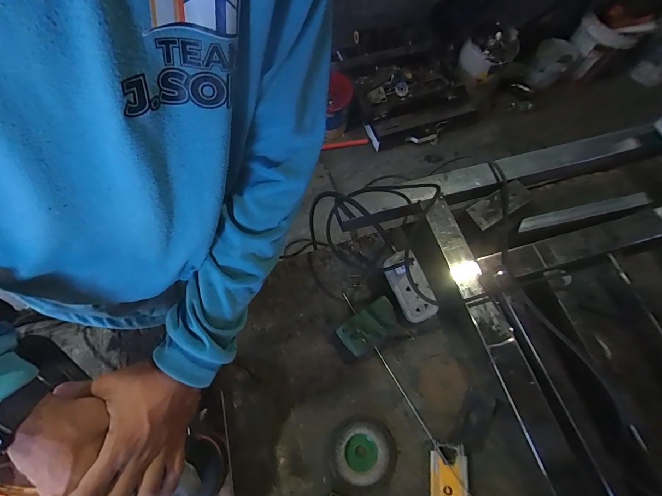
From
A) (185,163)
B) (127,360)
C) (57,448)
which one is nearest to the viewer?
(185,163)

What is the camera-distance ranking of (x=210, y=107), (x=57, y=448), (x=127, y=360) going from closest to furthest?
(x=210, y=107), (x=57, y=448), (x=127, y=360)

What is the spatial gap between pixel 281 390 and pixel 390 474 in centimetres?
20.0

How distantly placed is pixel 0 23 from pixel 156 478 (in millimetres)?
368

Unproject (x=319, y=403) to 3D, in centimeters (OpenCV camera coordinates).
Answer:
(-1.8, 24.3, 50.8)

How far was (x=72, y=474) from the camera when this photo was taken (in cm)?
28.9

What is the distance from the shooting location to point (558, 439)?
0.441 m

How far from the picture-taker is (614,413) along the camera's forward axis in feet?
1.477

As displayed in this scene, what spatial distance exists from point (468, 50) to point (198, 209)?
6.363 ft

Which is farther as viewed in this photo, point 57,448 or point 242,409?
point 242,409

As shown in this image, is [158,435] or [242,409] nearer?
[158,435]

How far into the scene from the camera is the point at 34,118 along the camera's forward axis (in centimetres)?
17.0

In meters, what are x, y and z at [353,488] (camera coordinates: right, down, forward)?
(0.033, 0.353, 0.476)

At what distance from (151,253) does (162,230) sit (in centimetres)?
3.5

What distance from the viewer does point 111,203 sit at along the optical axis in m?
0.234

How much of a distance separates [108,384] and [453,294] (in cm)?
47.9

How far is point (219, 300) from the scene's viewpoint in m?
0.331

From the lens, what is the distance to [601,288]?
1.858ft

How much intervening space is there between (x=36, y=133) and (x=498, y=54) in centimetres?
216.4

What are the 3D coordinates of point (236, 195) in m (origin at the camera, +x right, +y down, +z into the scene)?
(-0.092, -0.051, 0.316)

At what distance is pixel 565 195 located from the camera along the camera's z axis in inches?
26.88

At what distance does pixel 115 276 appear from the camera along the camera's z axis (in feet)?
1.033

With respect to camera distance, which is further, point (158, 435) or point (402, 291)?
point (402, 291)
